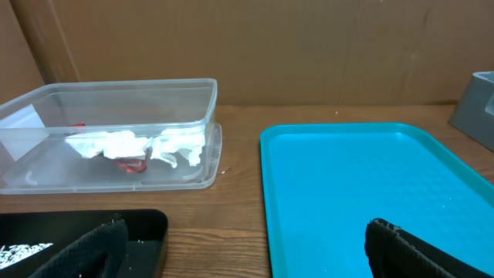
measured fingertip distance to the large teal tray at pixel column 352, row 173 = 13.0 inches
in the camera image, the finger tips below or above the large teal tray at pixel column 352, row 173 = below
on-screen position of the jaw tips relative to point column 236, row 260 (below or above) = above
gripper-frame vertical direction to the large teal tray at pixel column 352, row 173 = down
